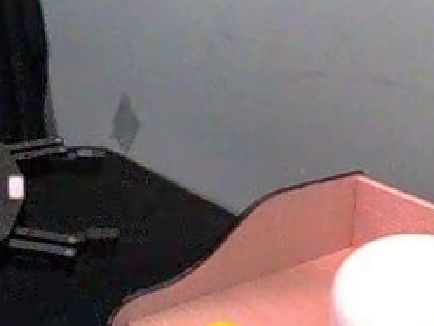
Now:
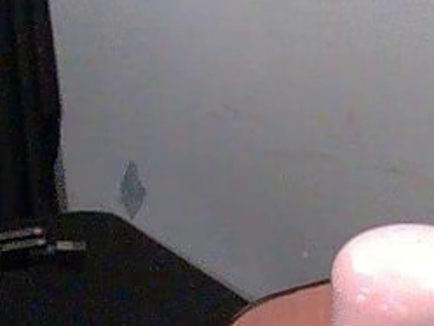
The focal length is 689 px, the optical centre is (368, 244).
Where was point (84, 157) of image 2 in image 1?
[75, 95]
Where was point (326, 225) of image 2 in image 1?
[322, 141]
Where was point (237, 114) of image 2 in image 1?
[231, 39]
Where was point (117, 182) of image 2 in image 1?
[111, 116]
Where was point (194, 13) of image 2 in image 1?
out of view
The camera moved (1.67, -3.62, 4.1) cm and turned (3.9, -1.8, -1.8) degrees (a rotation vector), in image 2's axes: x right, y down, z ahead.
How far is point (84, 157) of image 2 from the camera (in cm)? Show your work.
Match in image 1: (75, 95)
Lens distortion: small
With the camera's turn undone = (75, 95) rotated by (-3.9, 1.8, 1.8) degrees = (108, 136)
Disparity in x = 108 − 84 = 24 px
Pixels from centre = 108 − 368 = -260 px
Depth = (focal length × move right − pixels from centre × move ahead) ÷ disparity = (689 × 1.67 − (-260) × 4.1) ÷ 24 = (1150.63 − (-1066)) ÷ 24 = 2216.63 ÷ 24 = 92.4 cm
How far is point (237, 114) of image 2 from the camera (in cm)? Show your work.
Match in image 1: (231, 39)
Lens distortion: small
With the camera's turn undone = (231, 39) rotated by (-3.9, 1.8, 1.8) degrees = (261, 86)
Disparity in y = 86 − 114 = -28 px
Pixels from centre = 86 − 244 = -158 px
Depth = (focal length × move down − pixels from centre × move ahead) ÷ disparity = (689 × (-3.62) − (-158) × 4.1) ÷ (-28) = (-2494.18 − (-647.8)) ÷ (-28) = -1846.38 ÷ (-28) = 65.9 cm
